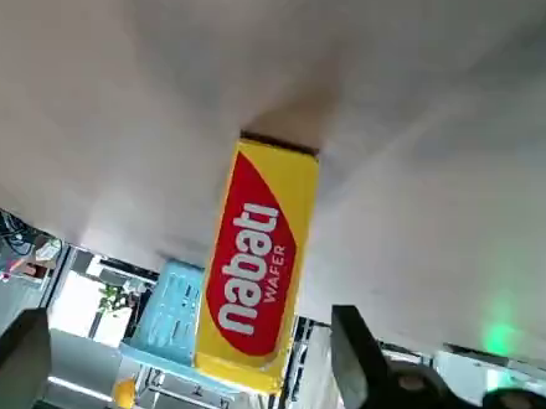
Question: Lateral shift needed to align the end effector with the box located at x=257, y=263? I need it in cm.
Answer: right 2.2 cm

Question: How far should I advance the hand so its fingertips are level with the box located at x=257, y=263? I need it in cm.
Answer: roughly 2.6 cm

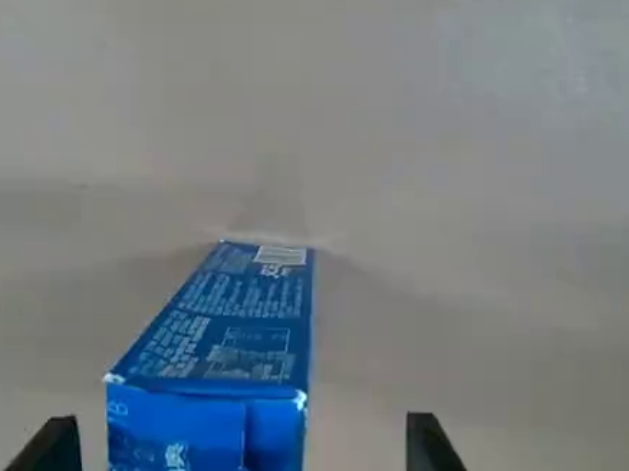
Question: Lateral shift needed to align the end effector with the glossy blue packet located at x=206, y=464? I need it in cm.
Answer: left 1.0 cm

